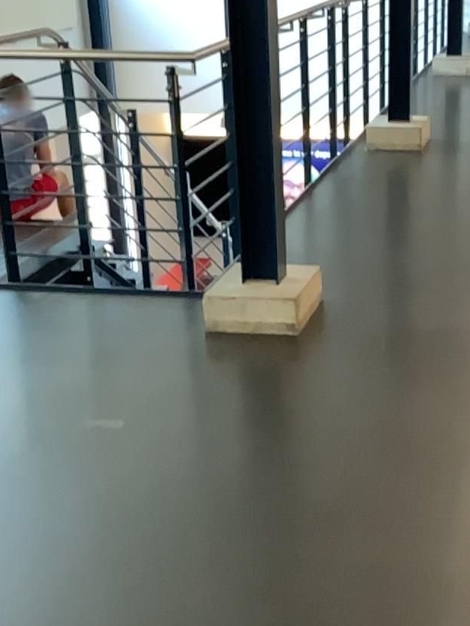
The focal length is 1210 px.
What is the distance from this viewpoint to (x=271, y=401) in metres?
4.05

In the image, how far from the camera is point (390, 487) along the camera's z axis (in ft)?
11.1

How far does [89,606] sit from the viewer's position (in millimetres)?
2858

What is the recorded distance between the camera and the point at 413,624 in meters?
2.70

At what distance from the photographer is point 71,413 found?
13.2 ft

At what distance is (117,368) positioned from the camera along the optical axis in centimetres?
444

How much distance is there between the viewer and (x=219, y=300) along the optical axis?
4899 mm
